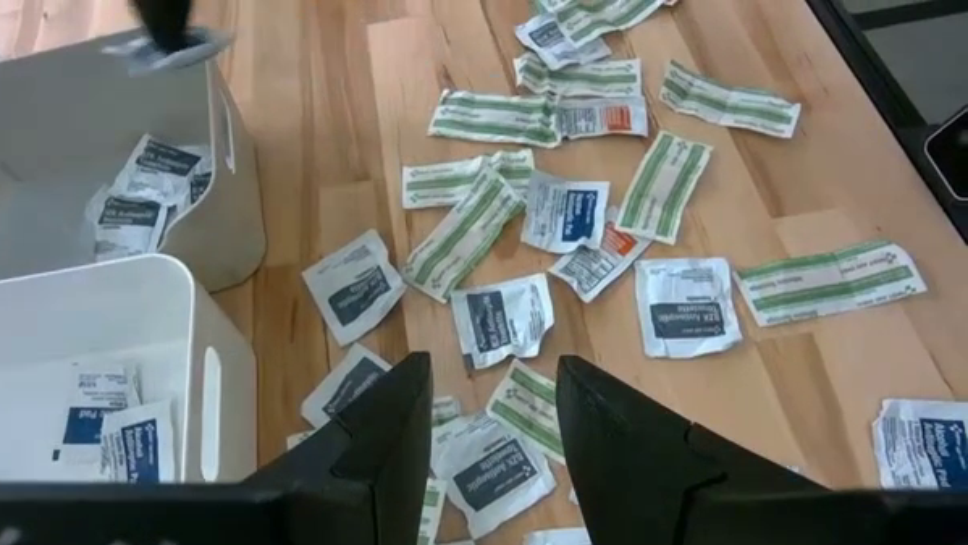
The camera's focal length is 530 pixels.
If you want to line up with the white bin at (122, 309), is it a left or a right move?
Left
By how much, and which way, is the green strip at (850, 288) off to the side of the gripper? A rough figure will do.
20 cm to the right
Report the distance the green strip at (850, 288) lies ahead of the fingertips along the gripper's heading. A rough figure will do.
17 cm
